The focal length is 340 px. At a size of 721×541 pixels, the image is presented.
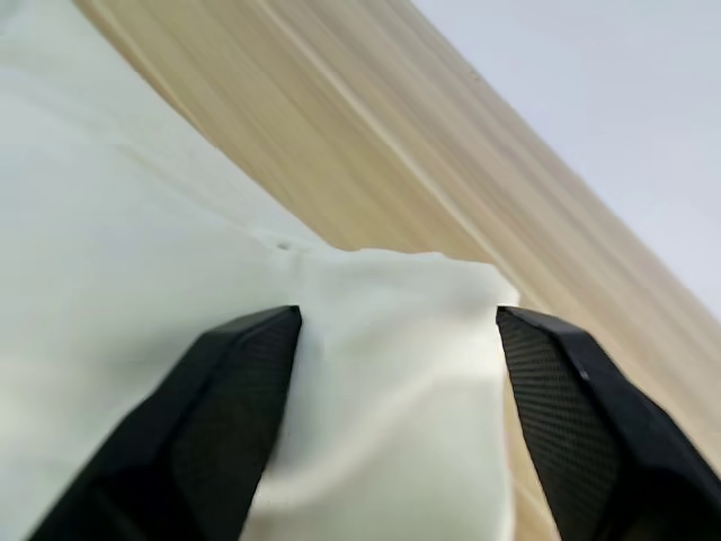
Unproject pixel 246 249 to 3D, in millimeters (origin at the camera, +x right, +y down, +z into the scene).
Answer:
(-37, -12, 106)

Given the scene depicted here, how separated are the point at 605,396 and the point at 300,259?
0.278 ft

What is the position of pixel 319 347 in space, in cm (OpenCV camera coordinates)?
(-1.3, 1.6, 9.2)

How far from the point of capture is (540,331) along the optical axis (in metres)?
0.074

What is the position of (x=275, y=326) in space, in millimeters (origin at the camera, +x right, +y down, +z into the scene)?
(-21, 9, 80)

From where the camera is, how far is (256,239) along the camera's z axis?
109 millimetres

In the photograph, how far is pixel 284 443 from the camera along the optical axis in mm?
81

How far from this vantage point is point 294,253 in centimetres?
11.1

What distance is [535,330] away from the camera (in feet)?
0.248

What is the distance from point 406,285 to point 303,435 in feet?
0.172

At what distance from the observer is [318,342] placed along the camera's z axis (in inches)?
3.65

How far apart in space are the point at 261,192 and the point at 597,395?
0.135 m

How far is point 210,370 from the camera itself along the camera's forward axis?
60 millimetres

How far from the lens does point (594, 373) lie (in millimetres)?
60

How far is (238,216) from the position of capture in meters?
0.113
